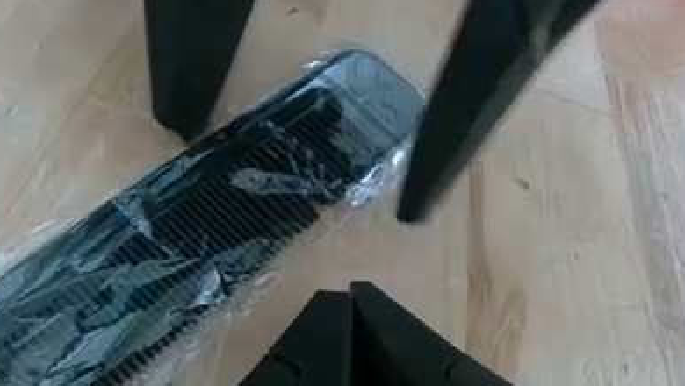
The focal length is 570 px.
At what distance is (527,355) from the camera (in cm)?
11.1

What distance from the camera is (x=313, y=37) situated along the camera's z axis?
14.8cm

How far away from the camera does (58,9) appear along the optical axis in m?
0.124

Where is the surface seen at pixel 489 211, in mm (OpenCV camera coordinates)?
(33, 4, 132)

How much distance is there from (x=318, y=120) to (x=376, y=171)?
0.017m

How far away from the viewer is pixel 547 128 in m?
0.158

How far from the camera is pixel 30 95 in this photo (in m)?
0.108

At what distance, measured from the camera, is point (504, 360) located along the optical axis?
0.108 m

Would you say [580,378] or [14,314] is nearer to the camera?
[14,314]

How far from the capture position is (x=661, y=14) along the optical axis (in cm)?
22.5

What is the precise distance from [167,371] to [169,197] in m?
0.032

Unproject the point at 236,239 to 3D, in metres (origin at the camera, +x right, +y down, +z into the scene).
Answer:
(-0.020, 0.009, 0.103)

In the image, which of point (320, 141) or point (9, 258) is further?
point (320, 141)

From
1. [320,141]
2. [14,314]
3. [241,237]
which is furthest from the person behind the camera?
[320,141]

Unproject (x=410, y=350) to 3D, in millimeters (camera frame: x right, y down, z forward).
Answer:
(9, 21, 77)

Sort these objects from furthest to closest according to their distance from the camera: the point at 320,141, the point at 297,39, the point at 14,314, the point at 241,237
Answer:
the point at 297,39, the point at 320,141, the point at 241,237, the point at 14,314

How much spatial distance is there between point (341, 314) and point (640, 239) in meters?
0.090

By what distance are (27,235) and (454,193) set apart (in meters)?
0.088

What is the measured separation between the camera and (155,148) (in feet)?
0.364

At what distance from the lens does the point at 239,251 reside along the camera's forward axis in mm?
102

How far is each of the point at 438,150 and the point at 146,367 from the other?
0.197 ft

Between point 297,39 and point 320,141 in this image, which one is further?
point 297,39
